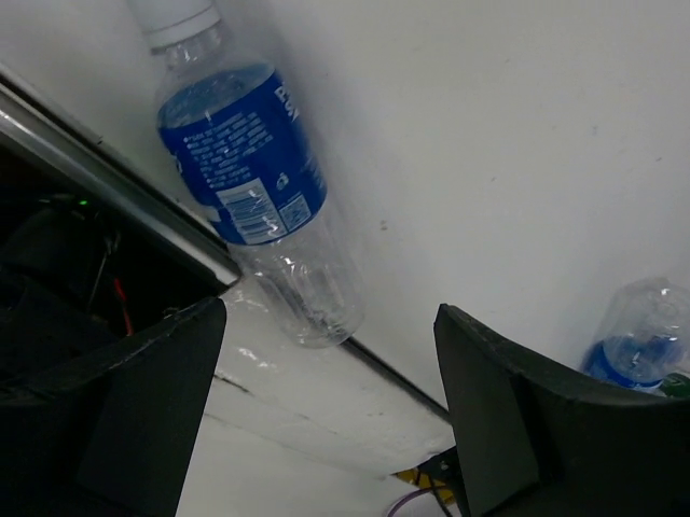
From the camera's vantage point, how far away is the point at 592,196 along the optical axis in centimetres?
33.6

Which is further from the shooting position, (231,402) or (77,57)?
(231,402)

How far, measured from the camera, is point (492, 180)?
11.87 inches

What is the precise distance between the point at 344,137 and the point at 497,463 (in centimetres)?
20.6

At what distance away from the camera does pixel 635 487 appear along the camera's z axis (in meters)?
0.052

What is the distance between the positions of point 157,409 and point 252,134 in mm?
112

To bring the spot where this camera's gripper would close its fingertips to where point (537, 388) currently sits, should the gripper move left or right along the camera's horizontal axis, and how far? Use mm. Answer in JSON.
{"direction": "right", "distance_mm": 40}

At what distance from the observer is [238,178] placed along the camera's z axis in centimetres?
17.7

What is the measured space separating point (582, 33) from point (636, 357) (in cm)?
37.9

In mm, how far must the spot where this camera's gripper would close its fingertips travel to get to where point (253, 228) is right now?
66

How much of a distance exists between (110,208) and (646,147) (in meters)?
0.374

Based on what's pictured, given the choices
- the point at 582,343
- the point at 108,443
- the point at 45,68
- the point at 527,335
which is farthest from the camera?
the point at 582,343

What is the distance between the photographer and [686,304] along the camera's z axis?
1.577 ft

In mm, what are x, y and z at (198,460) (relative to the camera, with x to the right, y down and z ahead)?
(-155, 210, 446)

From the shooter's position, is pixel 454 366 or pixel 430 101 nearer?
pixel 454 366

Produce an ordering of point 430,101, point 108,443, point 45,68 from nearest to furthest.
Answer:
point 108,443, point 45,68, point 430,101

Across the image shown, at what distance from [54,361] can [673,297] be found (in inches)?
22.22

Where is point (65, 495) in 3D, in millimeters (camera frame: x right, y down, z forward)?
(-47, 39, 70)

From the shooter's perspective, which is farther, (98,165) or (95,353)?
(98,165)

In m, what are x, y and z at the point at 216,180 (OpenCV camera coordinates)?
(-0.054, -0.034, 0.177)

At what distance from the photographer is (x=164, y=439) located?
10.2 cm

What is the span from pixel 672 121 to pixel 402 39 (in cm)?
22.4

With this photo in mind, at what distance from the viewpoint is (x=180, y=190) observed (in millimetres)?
251

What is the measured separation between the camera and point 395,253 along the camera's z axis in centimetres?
32.4

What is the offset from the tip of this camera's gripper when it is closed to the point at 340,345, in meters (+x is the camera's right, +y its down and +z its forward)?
(0.002, 0.056, 0.222)

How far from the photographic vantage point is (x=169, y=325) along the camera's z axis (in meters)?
0.112

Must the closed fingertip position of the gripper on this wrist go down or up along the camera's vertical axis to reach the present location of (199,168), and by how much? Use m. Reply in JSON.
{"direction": "up", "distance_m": 0.056}
